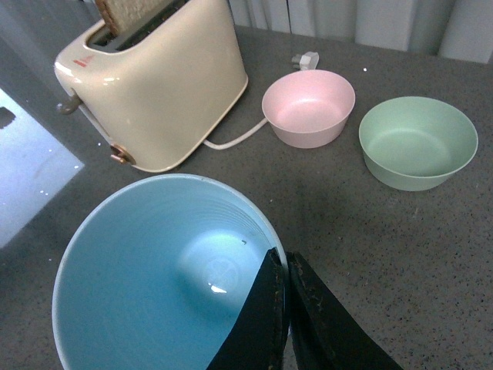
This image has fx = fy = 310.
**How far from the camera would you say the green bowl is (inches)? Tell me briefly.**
I'd say 14.6 in.

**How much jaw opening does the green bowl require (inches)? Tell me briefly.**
Somewhere near 4.6 in.

